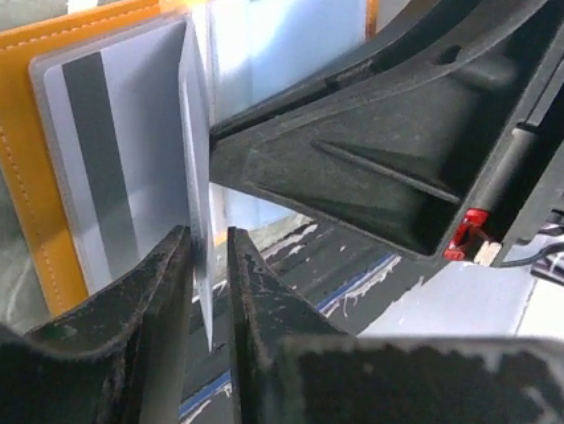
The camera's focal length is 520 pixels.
Of the two, pixel [559, 190] and pixel [317, 326], which is closest to the camera? Use a full sentence.
Answer: In this photo, of pixel [559, 190] and pixel [317, 326], the one closer to the camera is pixel [317, 326].
In this image, is pixel [430, 4] over 30cm away from the camera?
Answer: No.
How far away does pixel [137, 361] sit from the point where this was shot? Give it in centimetres. Use a full sentence.
Answer: Along the camera's viewing axis, pixel [137, 361] is 6.6cm out.
Report the point-to-point distance between pixel [430, 4] and pixel [317, 326]. Give it in centimetres. Use a full sentence.
Answer: The direct distance between pixel [430, 4] and pixel [317, 326] works out to 14.0cm.
From this vantage point, how far off is pixel [11, 54]? Give it in centimetres. Use a full sentence.
Answer: From where the picture was taken, pixel [11, 54] is about 12.2cm away.
Please report the distance between the lens and pixel [69, 304]. Give it in centimetres. Use a full sentence.
Answer: The image puts pixel [69, 304] at a depth of 16.6cm.
